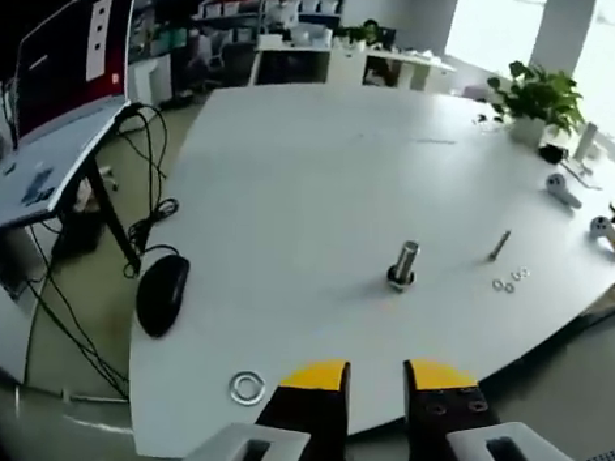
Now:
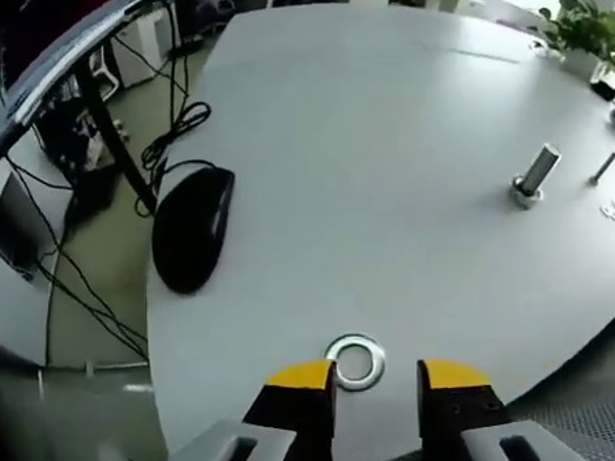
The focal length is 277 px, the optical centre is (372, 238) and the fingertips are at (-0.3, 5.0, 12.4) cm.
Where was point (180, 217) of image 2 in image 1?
[154, 290]
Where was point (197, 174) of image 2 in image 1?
[166, 259]
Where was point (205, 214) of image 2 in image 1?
[169, 289]
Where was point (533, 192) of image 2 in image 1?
[404, 280]
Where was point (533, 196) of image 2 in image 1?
[405, 283]
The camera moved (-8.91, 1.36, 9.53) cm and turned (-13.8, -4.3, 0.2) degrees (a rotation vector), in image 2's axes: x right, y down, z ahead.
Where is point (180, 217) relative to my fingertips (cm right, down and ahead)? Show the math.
Same point in image 1: (154, 290)
Lens distortion: too large to triangulate
Estimated depth ≈ 16.3 cm
Right of the camera ≈ -13.8 cm
Down from the camera ≈ -1.5 cm
From the fingertips = (right, down, depth) - fingertips = (-13.8, -1.5, 16.3) - (-0.3, 5.0, 12.4) = (-13.5, -6.5, 3.9) cm
Between the fingers? no
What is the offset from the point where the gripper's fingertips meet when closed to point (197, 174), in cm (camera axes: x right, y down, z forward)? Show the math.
Same point in image 1: (166, 259)
Lens distortion: too large to triangulate
Estimated depth ≈ 19.7 cm
Right of the camera ≈ -14.9 cm
Down from the camera ≈ -5.5 cm
From the fingertips = (right, down, depth) - fingertips = (-14.9, -5.5, 19.7) - (-0.3, 5.0, 12.4) = (-14.6, -10.5, 7.3) cm
Between the fingers? no
